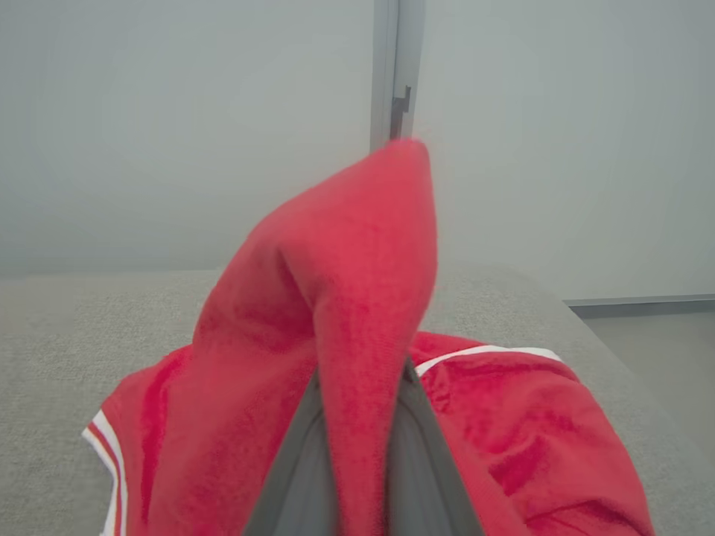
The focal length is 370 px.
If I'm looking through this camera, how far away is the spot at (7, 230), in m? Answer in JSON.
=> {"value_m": 0.588}
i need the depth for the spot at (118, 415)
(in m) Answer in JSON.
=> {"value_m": 0.179}
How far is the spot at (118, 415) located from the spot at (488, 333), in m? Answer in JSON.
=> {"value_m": 0.260}
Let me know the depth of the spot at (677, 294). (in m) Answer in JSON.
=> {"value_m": 0.841}
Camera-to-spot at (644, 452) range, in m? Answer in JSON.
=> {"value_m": 0.225}
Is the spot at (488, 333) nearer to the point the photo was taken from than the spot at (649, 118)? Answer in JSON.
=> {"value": true}
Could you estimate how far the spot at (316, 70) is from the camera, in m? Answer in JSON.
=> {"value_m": 0.524}
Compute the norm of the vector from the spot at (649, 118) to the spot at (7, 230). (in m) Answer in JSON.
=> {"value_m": 1.077}
